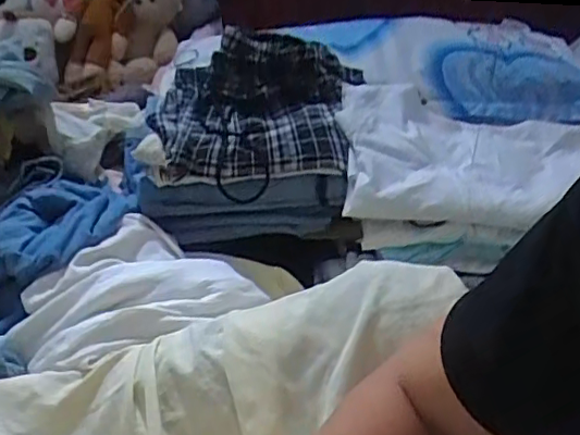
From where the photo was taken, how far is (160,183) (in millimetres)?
726

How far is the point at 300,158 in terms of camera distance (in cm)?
74.1

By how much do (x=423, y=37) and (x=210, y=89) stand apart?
0.485m

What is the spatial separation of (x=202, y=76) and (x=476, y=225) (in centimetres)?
42.2

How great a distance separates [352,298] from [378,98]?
0.421m

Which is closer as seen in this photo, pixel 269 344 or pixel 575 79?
pixel 269 344

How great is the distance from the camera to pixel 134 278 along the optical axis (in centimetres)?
63.8

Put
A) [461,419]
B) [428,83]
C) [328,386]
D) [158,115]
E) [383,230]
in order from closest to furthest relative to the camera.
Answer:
[461,419], [328,386], [383,230], [158,115], [428,83]

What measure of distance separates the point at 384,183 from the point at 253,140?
6.87 inches

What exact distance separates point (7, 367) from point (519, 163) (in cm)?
62.8

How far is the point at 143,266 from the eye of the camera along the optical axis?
655 millimetres

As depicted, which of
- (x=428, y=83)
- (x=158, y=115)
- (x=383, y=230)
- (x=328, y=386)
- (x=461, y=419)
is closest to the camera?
(x=461, y=419)

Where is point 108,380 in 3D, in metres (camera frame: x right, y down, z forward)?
(-0.161, 0.144, 0.553)

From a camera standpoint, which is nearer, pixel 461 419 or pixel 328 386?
pixel 461 419

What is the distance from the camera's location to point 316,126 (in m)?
0.788

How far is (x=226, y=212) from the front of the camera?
0.756m

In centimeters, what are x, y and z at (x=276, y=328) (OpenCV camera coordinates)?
(-1.0, 8.9, 50.3)

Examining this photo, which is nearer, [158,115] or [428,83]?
[158,115]

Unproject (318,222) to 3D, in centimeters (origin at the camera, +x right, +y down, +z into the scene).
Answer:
(3.4, 0.6, 77.2)

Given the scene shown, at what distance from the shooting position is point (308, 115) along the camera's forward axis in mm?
799

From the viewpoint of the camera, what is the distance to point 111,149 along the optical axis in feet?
3.278

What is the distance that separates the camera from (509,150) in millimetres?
814

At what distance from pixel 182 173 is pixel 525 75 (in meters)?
0.685
